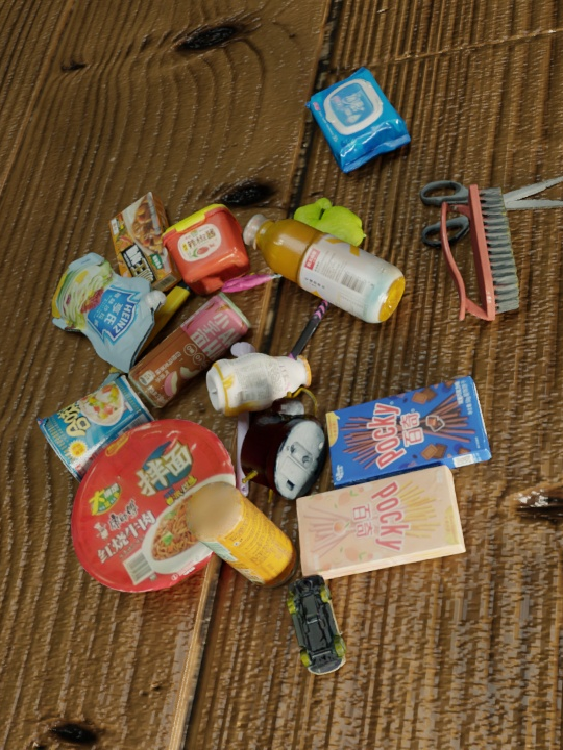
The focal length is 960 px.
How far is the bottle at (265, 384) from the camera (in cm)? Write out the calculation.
Edge pixels: (207, 391), (310, 371)
Actual size parallel to the image plane ≈ 11.4 cm
Size in the image = √((310 - 207)² + (391 - 371)²) = 105 px
Depth = focal length × actual size / size in the image = 960 × 11.4 / 105 = 104.2 cm
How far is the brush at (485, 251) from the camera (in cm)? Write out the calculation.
Edge pixels: (470, 184), (494, 320)
Actual size parallel to the image plane ≈ 14.5 cm
Size in the image = √((494 - 470)² + (320 - 184)²) = 138 px
Depth = focal length × actual size / size in the image = 960 × 14.5 / 138 = 100.9 cm
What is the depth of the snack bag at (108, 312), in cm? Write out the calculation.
Edge pixels: (57, 284), (149, 333)
Actual size parallel to the image plane ≈ 12.9 cm
Size in the image = √((149 - 57)² + (333 - 284)²) = 104 px
Depth = focal length × actual size / size in the image = 960 × 12.9 / 104 = 119.1 cm
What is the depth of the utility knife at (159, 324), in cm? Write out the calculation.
Edge pixels: (185, 287), (104, 384)
Actual size parallel to the image plane ≈ 15.6 cm
Size in the image = √((185 - 104)² + (384 - 287)²) = 126 px
Depth = focal length × actual size / size in the image = 960 × 15.6 / 126 = 118.9 cm
